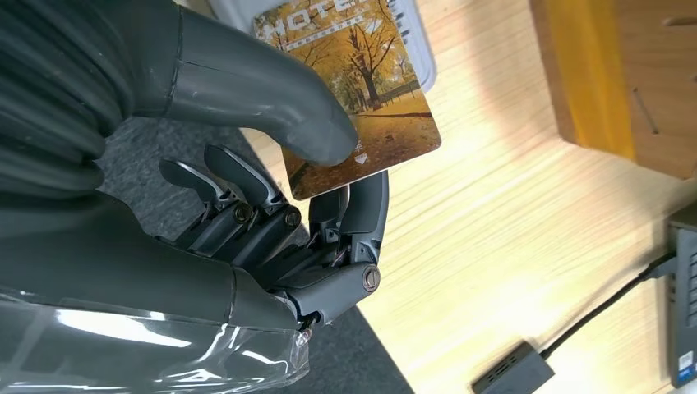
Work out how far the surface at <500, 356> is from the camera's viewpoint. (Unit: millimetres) 405
